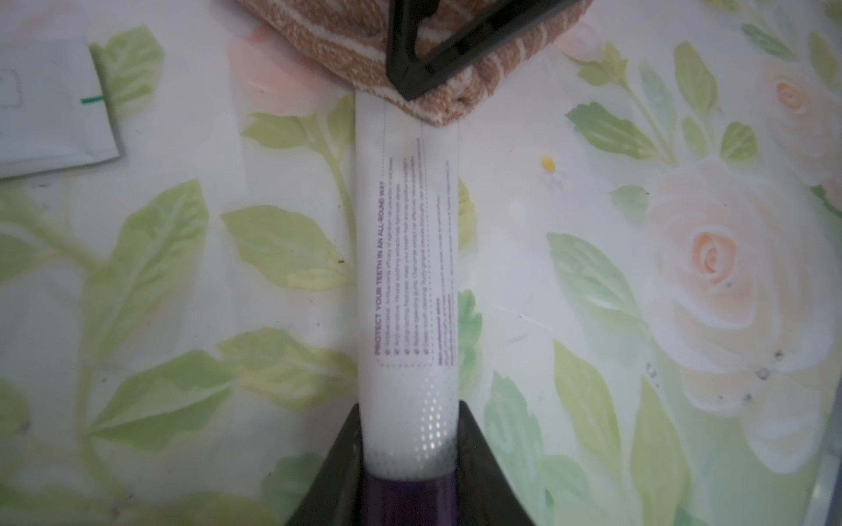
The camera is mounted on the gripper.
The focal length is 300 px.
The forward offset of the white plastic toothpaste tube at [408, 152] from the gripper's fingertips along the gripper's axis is 0.059 meters.
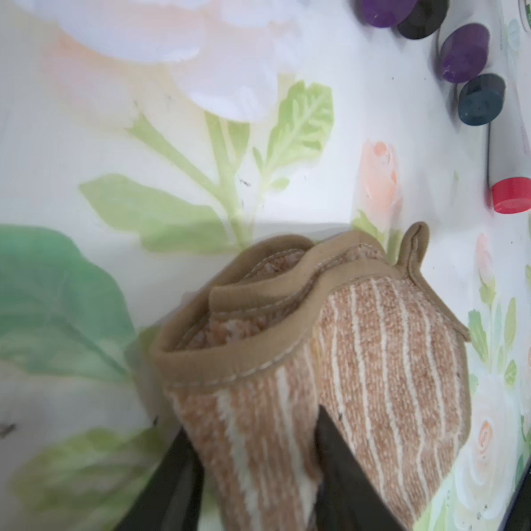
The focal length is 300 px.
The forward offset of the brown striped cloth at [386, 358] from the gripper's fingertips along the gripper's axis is 0.033 meters.
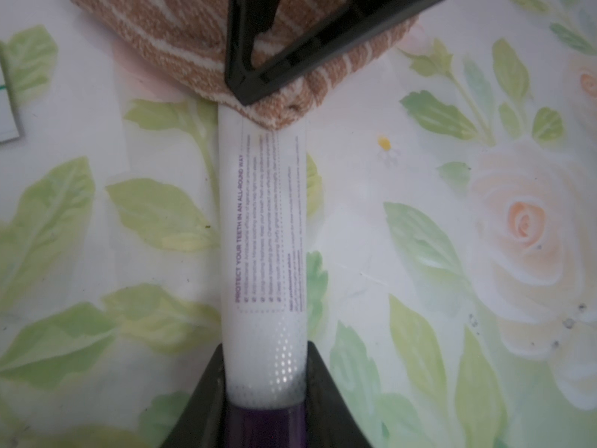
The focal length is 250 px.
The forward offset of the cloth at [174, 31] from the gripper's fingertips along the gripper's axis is 0.082 meters.
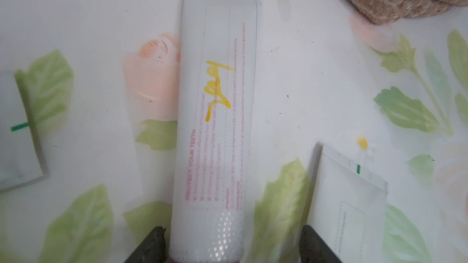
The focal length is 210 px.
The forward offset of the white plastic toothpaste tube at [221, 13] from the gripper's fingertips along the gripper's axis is 0.072 meters.
